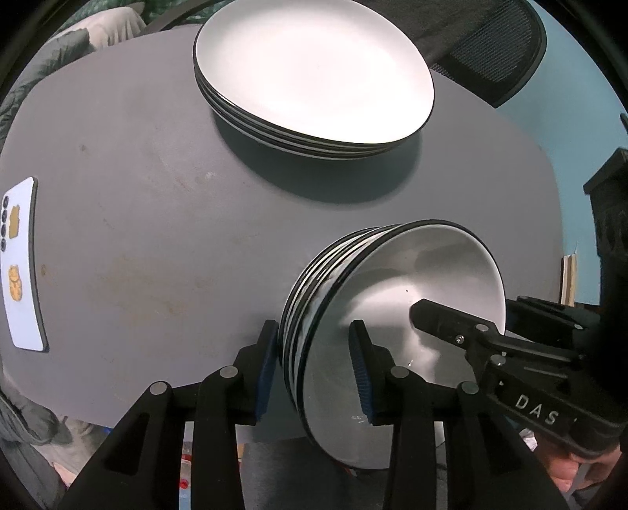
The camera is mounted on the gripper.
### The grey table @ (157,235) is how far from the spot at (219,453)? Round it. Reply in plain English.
Around 0.13 meters, point to point.

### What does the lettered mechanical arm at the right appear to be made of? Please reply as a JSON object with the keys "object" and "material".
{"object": "lettered mechanical arm", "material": "black plastic with metal screws"}

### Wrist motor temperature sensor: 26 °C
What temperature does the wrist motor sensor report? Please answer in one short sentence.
The wrist motor sensor reports a temperature of 26 °C.

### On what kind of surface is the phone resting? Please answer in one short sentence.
The phone is resting on a grey tabletop with rounded corners.

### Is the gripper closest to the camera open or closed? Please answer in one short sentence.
The gripper is open, with its jaws apart.

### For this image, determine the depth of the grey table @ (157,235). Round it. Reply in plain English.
0.13 meters from the camera.

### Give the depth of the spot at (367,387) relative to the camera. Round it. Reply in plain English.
About 0.07 meters from the camera.

